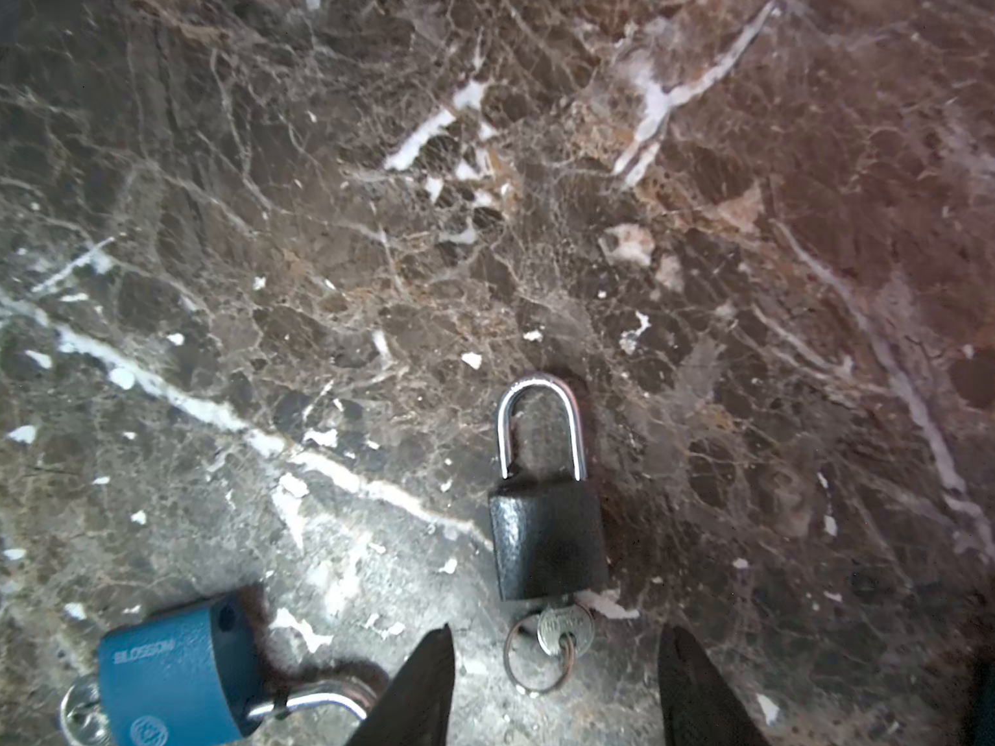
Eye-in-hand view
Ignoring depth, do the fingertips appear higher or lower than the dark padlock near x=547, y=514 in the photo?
The fingertips are lower in the photo.
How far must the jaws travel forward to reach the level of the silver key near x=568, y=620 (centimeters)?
That'd be 2.7cm.
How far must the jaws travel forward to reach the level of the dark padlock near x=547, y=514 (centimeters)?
That'd be 3.4cm.
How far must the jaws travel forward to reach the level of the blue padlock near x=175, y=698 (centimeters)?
That'd be 1.3cm.
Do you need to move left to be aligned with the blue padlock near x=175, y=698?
yes
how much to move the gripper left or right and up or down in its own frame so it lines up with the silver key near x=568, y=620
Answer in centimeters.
Go 0.6cm right and 2.5cm down.
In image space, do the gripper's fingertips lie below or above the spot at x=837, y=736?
The gripper's fingertips appear above the spot at x=837, y=736 in the frame.
